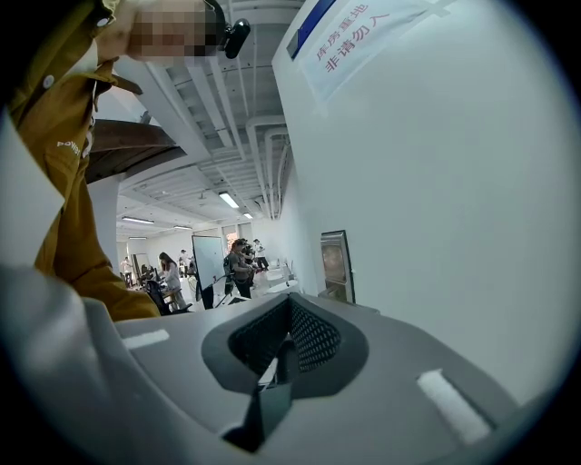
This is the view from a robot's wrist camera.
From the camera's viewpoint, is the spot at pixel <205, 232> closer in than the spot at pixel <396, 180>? no
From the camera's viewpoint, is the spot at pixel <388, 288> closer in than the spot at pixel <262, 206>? yes
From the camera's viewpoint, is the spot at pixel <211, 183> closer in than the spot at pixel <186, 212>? yes
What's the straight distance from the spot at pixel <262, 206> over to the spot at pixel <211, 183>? 5ft
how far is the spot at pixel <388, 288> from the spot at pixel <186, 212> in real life 14ft
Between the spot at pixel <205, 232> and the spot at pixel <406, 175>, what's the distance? 14ft
